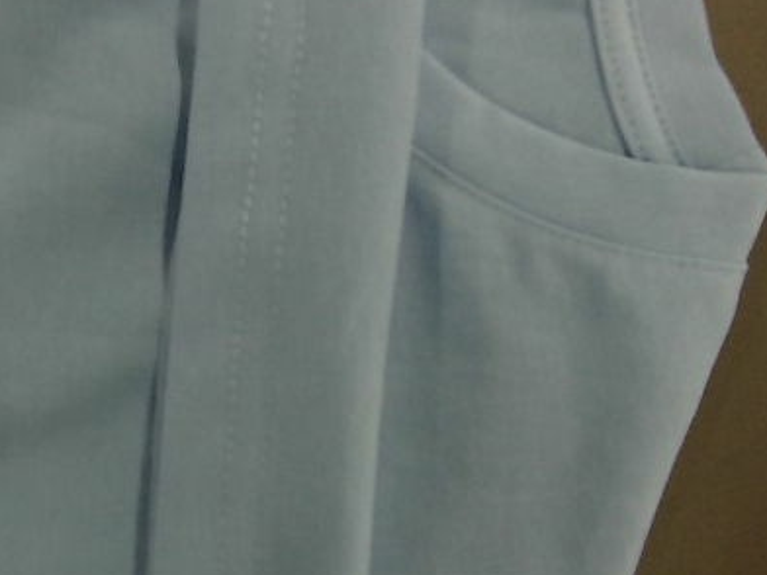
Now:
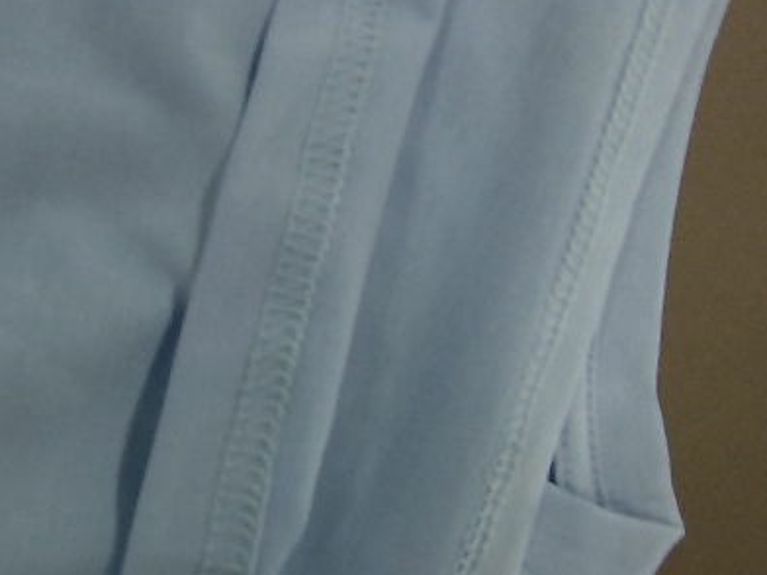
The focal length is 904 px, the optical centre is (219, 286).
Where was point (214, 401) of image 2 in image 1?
[284, 150]
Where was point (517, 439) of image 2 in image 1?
[580, 124]
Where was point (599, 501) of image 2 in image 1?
[682, 167]
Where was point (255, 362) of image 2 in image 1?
[311, 108]
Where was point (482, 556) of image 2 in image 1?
[576, 239]
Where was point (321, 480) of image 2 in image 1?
[400, 199]
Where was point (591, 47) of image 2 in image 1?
out of view
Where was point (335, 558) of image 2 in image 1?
[433, 267]
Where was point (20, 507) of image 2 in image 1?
[140, 275]
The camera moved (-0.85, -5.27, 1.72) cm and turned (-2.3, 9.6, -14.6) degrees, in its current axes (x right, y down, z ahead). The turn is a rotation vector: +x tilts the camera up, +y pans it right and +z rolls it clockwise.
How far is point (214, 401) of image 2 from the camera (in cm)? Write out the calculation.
Same point in image 1: (284, 150)
Lens distortion: small
With the camera's turn undone = (284, 150) rotated by (2.3, -9.6, 14.6) degrees = (171, 115)
Shift in y = 115 − 401 = -286 px
Pixels from centre = 115 − 286 = -171 px
Depth = (focal length × move down − pixels from centre × move ahead) ÷ shift = (904 × (-5.27) − (-171) × 1.72) ÷ (-286) = (-4764.08 − (-294.12)) ÷ (-286) = -4469.96 ÷ (-286) = 15.6 cm
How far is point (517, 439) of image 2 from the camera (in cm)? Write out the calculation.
Same point in image 1: (580, 124)
Lens distortion: small
With the camera's turn undone = (580, 124) rotated by (2.3, -9.6, 14.6) degrees = (449, 170)
Shift in y = 170 − 439 = -269 px
Pixels from centre = 170 − 286 = -116 px
Depth = (focal length × move down − pixels from centre × move ahead) ÷ shift = (904 × (-5.27) − (-116) × 1.72) ÷ (-269) = (-4764.08 − (-199.52)) ÷ (-269) = -4564.56 ÷ (-269) = 17.0 cm
